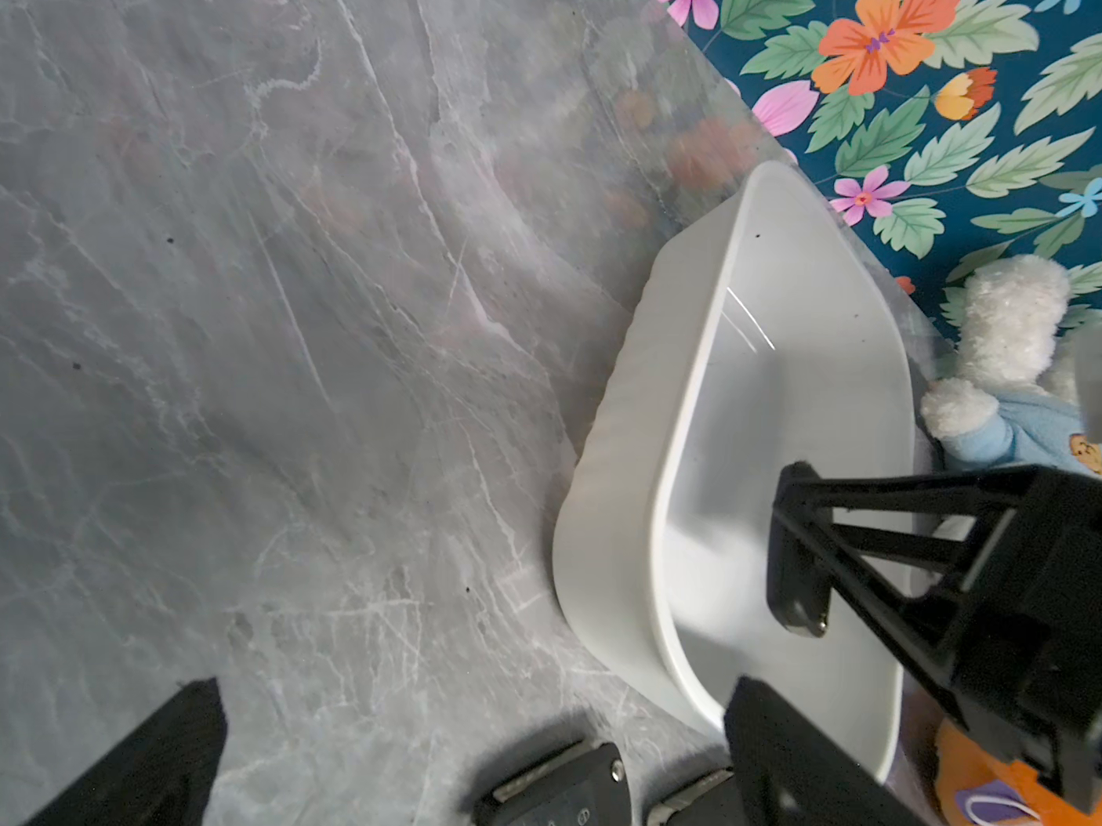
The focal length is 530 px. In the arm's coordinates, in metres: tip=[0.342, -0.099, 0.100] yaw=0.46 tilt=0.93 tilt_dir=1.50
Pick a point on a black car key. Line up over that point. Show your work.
Black car key: at (554, 819)
Spot straight below the gripper: (331, 654)
Error right in the image ≈ 0.075 m
Error up in the image ≈ -0.053 m
Image right, in the arm's axes = (cos(yaw), sin(yaw)) = (cos(0.46), sin(0.46)) = (0.896, 0.444)
Image up, in the arm's axes = (-sin(yaw), cos(yaw)) = (-0.444, 0.896)
Move = error right × image right + error up × image up = 0.075 × (0.896, 0.444) + (-0.053) × (-0.444, 0.896) = (0.091, -0.014) m
Target = tip + move = (0.342, -0.099) + (0.091, -0.014) = (0.433, -0.113) m
Distance to move = √(0.091² + (-0.014)²) = 0.092 m
Lined up before the move (within 0.02 m)? 0.092 ≥ 0.02, so no
